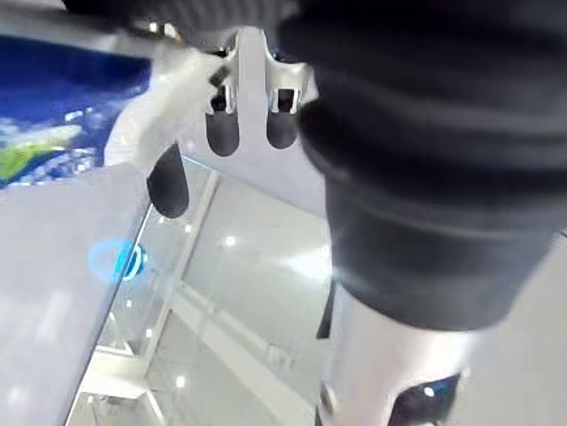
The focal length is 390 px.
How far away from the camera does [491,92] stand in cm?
6.6

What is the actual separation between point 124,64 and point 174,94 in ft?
0.068

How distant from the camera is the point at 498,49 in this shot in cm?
6.1

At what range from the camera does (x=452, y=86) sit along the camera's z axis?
6.5 centimetres

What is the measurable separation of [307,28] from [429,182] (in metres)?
0.039

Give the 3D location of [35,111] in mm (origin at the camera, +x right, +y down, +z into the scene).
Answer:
(-39, -16, 61)

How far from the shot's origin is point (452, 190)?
0.263ft

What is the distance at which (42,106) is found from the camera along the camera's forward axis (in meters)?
0.062

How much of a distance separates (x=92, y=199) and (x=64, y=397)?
0.218 metres

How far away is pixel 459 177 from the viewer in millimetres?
81

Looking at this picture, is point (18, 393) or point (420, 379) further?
point (18, 393)

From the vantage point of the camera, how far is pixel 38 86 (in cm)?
5.9

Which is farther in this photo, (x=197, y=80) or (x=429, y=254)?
(x=429, y=254)

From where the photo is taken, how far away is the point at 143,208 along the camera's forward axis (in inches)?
17.76

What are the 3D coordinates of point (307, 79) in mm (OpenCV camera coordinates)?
(14, -80, 233)

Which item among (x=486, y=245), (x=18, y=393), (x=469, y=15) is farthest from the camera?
(x=18, y=393)

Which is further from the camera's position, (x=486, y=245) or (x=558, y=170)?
(x=486, y=245)

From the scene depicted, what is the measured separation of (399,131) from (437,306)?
0.332 ft

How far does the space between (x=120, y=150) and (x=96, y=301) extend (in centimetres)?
39.4

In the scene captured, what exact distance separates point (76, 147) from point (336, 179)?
5.4cm

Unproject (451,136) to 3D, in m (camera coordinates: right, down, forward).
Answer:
(0.031, -0.014, 0.075)

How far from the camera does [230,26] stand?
0.068 meters

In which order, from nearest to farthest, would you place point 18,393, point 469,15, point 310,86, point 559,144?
point 469,15, point 559,144, point 310,86, point 18,393
